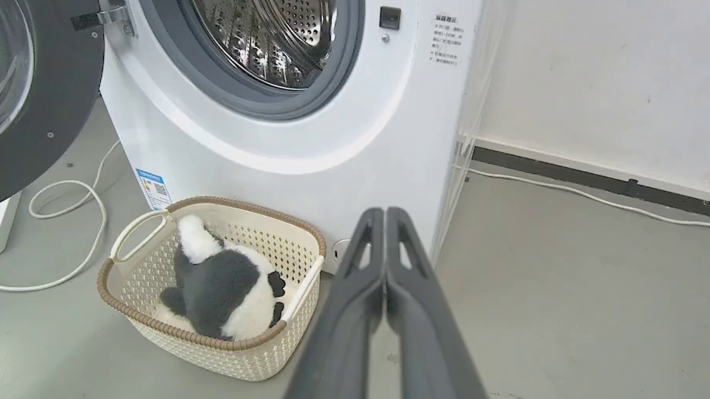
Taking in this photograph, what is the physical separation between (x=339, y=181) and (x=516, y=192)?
0.591 m

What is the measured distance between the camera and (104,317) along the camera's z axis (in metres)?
0.674

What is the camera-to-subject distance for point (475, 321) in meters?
0.670

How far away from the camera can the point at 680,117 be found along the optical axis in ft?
2.562

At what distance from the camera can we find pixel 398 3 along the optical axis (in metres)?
0.397

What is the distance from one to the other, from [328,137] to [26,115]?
0.391 metres

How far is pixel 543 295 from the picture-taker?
0.711 meters

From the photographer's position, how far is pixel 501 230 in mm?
848

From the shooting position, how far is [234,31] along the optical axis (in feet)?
2.247

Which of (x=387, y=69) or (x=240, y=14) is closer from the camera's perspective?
(x=387, y=69)

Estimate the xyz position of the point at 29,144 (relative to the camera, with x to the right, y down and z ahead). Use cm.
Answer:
(-43.7, -7.4, 52.4)

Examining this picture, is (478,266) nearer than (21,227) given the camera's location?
Yes

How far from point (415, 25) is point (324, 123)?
186mm

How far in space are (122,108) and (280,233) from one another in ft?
1.141

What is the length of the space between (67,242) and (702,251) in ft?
4.470

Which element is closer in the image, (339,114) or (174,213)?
(339,114)

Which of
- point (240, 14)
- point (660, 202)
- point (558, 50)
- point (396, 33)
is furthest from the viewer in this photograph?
point (660, 202)

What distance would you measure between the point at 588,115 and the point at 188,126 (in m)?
0.850

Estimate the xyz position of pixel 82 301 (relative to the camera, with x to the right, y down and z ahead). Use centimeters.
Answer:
(-48.8, 18.3, 70.1)

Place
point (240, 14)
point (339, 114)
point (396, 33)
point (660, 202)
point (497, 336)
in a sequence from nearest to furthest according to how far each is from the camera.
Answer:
point (396, 33), point (339, 114), point (497, 336), point (240, 14), point (660, 202)

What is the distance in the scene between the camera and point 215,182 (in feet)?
2.241

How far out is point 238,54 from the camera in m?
0.667

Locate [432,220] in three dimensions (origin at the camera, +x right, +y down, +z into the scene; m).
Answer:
(0.107, 0.029, 0.526)
